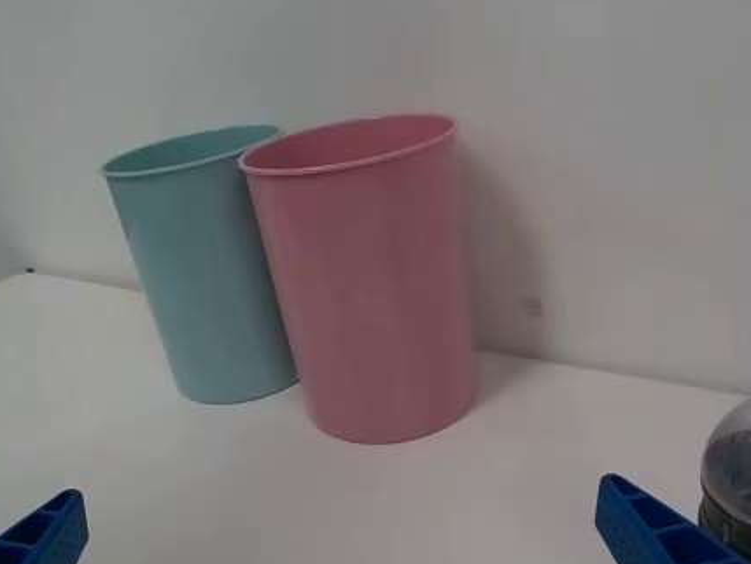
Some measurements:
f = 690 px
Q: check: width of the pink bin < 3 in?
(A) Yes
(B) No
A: (B) No
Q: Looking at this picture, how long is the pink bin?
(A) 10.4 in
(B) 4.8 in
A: (A) 10.4 in
